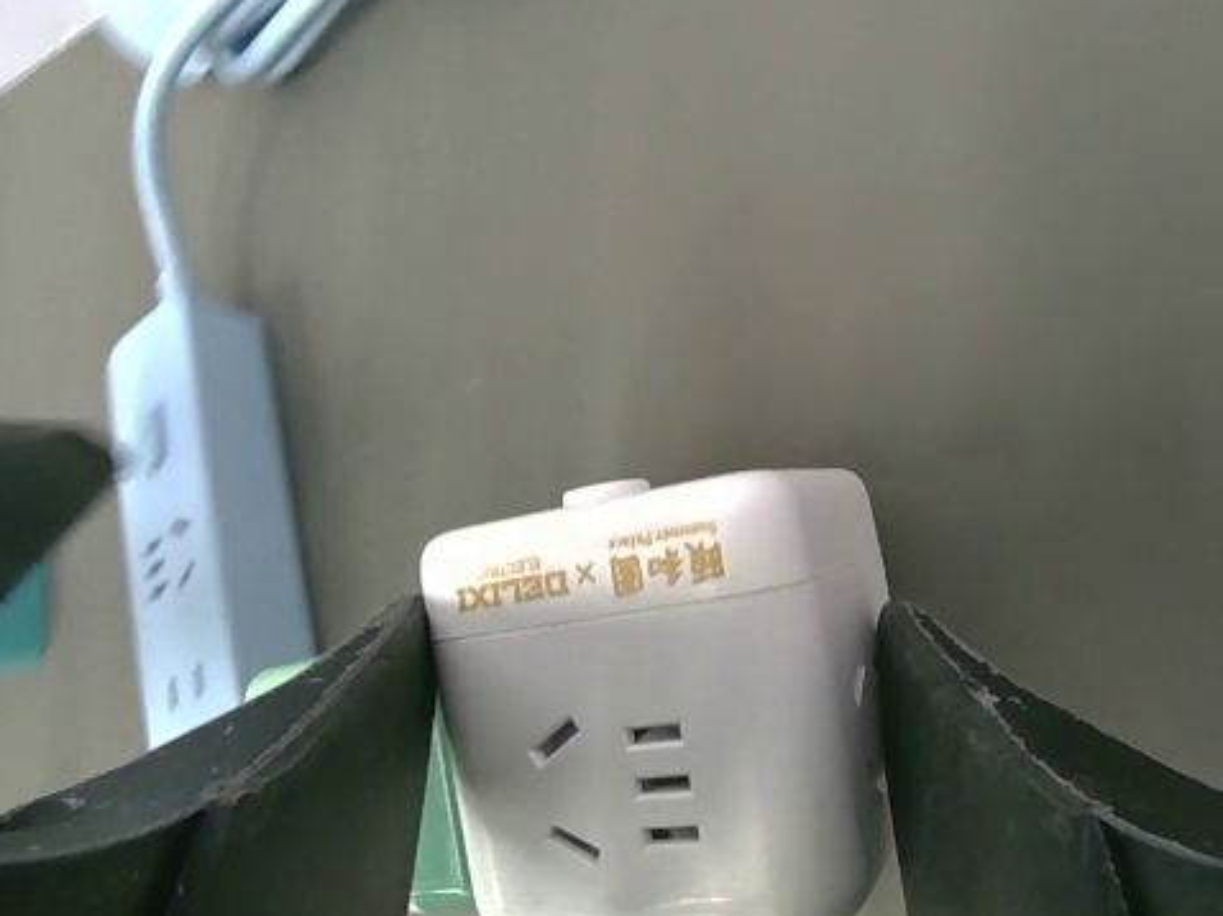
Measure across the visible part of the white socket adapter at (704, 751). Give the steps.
Real size ≈ 5.7 cm
Edge pixels: (459, 793), (876, 723)
Apparent size = √((876 − 459)² + (793 − 723)²) = 423 px
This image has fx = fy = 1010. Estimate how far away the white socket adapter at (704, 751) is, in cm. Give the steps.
Depth = focal length × real size ÷ apparent size = 1010 × 5.7 ÷ 423 = 13.6 cm
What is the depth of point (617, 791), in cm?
12.8
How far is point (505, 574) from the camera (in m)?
0.132
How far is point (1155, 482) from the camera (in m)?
0.150
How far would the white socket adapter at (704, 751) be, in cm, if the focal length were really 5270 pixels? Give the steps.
Depth = focal length × real size ÷ apparent size = 5270 × 5.7 ÷ 423 = 71.0 cm
